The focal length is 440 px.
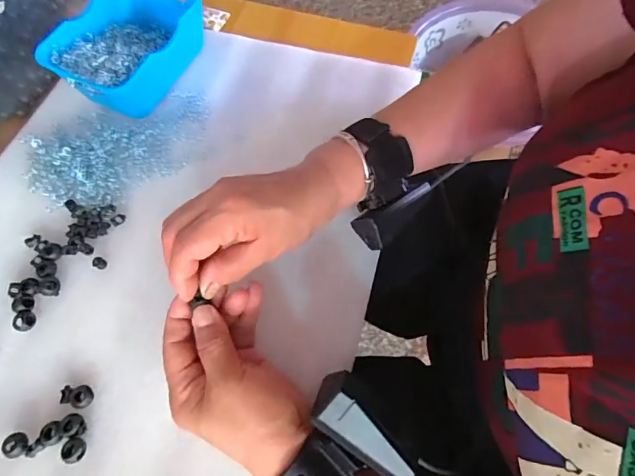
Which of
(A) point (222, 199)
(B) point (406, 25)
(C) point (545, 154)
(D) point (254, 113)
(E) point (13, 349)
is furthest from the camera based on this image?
(B) point (406, 25)

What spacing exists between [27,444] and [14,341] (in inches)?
3.09

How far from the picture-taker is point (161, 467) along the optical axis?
32.5 cm

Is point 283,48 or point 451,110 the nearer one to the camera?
point 451,110

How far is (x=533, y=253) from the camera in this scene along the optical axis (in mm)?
229

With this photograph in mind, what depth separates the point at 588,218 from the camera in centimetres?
20.4

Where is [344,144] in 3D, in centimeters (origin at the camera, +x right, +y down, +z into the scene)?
(2.0, -7.2, 32.2)

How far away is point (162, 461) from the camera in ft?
1.072

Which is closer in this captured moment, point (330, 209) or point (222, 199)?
point (222, 199)

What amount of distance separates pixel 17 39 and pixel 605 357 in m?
0.581

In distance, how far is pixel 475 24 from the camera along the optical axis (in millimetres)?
763

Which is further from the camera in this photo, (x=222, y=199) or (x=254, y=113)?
(x=254, y=113)

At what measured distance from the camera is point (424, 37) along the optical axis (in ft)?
2.471

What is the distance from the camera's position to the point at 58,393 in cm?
34.2

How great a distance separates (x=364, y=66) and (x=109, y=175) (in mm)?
279

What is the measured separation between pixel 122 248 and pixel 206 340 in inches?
5.45

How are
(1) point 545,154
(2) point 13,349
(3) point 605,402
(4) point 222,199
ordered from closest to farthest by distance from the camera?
1. (3) point 605,402
2. (1) point 545,154
3. (4) point 222,199
4. (2) point 13,349

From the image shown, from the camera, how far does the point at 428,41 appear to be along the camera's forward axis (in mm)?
761

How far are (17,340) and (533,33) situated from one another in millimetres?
468

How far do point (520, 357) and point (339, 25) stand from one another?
0.420 m

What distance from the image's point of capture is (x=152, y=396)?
343mm

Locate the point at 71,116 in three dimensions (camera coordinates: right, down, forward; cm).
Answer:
(-25.2, -12.5, 43.2)

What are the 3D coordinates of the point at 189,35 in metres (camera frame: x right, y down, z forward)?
(-0.129, -0.205, 0.417)
